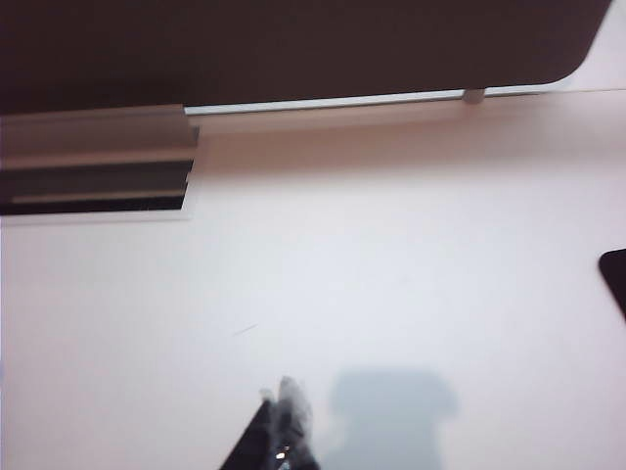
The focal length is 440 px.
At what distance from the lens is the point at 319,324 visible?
388 millimetres

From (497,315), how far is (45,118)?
51.7 cm

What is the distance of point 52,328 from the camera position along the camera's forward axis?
41.5 centimetres

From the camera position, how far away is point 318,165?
493 millimetres

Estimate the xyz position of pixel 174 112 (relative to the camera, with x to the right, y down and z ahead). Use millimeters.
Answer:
(-158, -133, 489)

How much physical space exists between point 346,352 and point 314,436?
68 millimetres

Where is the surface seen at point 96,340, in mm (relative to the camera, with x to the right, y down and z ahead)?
(-201, 96, 404)

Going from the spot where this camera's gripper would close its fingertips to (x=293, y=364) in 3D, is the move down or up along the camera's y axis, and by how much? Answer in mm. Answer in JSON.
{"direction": "down", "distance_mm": 72}

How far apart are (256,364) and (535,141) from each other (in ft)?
1.205

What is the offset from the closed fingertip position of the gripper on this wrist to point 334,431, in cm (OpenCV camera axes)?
(2.1, 11.2, 24.2)

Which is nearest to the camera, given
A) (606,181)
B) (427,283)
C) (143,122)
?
(427,283)

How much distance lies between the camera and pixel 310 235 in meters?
0.443

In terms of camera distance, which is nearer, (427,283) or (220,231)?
(427,283)

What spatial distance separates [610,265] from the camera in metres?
0.388

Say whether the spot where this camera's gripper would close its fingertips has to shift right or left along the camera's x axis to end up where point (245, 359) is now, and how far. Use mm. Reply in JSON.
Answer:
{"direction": "left", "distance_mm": 53}

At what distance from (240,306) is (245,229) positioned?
8.6 centimetres

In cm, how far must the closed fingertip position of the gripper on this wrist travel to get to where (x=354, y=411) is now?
27.0

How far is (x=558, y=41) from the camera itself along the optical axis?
1.455 ft

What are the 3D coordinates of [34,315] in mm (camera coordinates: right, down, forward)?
(-270, 78, 425)

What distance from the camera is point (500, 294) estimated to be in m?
0.385

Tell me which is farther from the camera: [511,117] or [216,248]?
[511,117]

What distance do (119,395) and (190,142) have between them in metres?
0.283

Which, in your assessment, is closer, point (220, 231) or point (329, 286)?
point (329, 286)

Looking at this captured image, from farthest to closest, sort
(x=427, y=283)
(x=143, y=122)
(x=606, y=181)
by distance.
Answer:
(x=143, y=122), (x=606, y=181), (x=427, y=283)

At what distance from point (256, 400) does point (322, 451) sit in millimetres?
65

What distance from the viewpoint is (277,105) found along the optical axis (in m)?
0.553

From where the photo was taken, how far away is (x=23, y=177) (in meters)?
0.538
